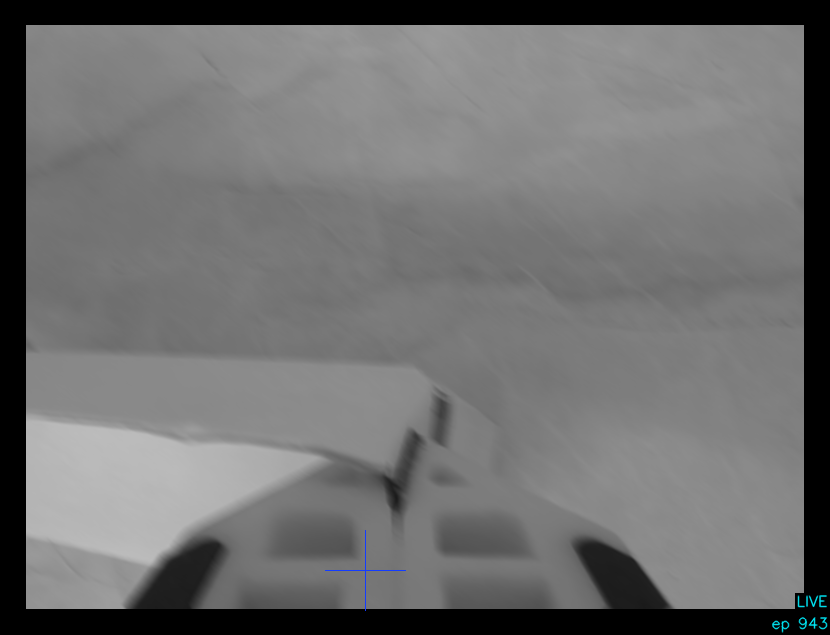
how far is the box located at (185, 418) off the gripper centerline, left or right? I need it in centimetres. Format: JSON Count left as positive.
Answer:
{"left_cm": 4.0}
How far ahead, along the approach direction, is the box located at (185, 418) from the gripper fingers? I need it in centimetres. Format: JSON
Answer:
{"estimate_cm": 1.4}
